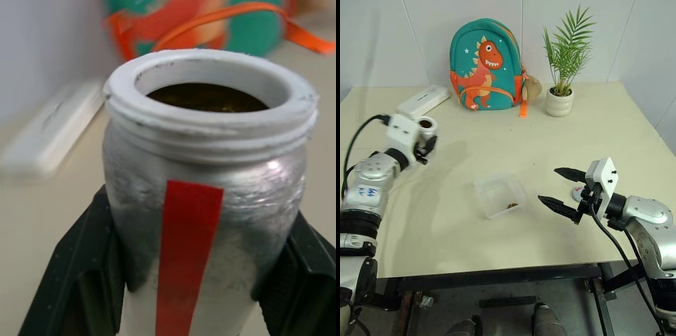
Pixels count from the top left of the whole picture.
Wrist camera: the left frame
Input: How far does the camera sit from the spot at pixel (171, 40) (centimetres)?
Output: About 32.3 centimetres from the camera.
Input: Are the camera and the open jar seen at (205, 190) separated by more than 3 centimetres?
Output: yep
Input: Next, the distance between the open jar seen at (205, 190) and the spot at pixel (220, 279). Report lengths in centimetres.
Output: roughly 2.3 centimetres
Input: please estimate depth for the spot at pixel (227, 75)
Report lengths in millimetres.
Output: 66 millimetres.
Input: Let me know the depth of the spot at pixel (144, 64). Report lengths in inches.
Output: About 2.4 inches from the camera.
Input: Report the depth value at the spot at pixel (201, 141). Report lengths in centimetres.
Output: Around 4.9 centimetres.
